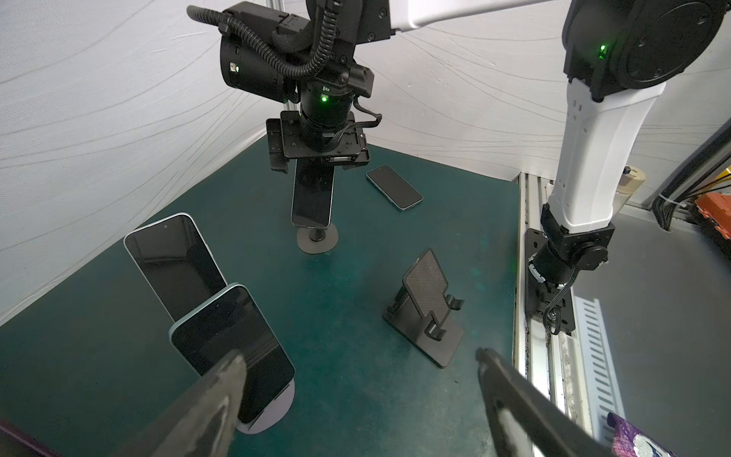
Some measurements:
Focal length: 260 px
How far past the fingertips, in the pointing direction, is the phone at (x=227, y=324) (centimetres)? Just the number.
11.3
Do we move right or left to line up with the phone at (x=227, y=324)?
left
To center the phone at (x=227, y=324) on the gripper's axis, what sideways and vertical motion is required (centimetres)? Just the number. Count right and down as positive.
[-12.8, 10.5]
